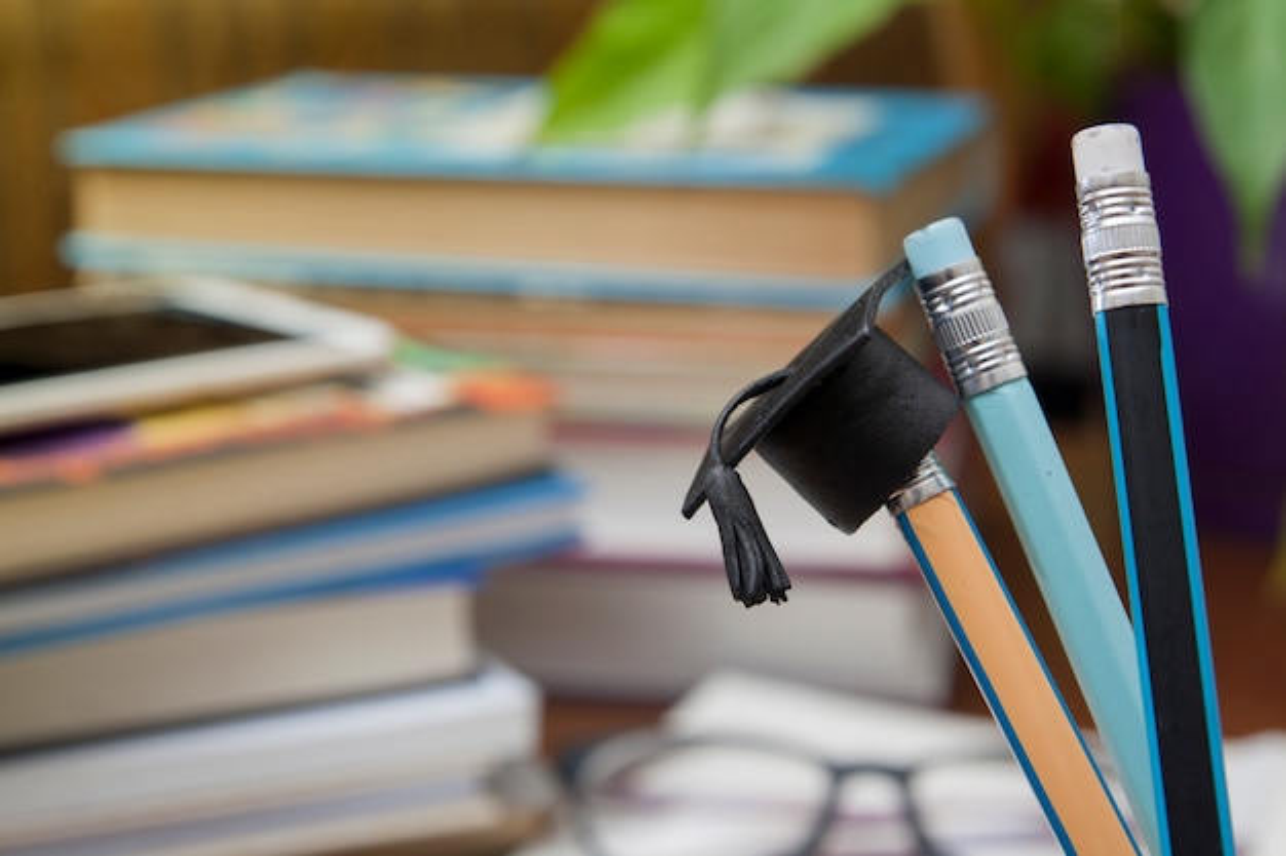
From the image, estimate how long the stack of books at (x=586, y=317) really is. 243 millimeters end to end.
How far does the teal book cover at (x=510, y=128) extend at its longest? It comes to about 231 millimeters.
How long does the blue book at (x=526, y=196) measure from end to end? It's about 227 millimeters long.
